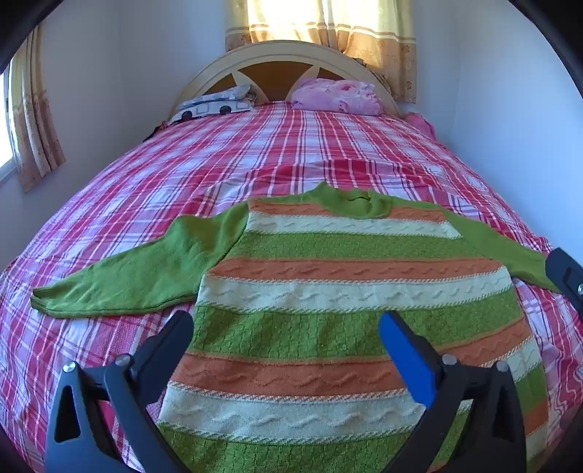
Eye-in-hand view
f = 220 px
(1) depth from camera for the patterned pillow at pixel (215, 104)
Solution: about 1.202 meters
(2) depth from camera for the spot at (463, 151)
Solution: about 1.283 meters
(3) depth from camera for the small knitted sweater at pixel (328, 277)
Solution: about 0.245 meters
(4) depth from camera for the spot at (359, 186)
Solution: about 0.414 meters
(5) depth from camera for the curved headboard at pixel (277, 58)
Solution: about 1.191 meters
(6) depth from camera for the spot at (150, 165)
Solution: about 0.598 meters
